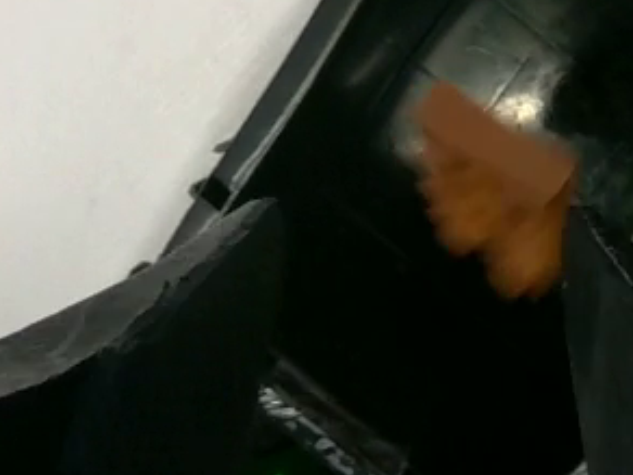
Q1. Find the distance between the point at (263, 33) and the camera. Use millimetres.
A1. 280

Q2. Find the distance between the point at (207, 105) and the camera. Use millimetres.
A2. 299

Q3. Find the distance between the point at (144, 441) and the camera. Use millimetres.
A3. 95

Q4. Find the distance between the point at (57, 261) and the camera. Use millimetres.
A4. 352

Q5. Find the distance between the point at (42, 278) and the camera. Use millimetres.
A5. 358

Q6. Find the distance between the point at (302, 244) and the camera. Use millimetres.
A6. 270

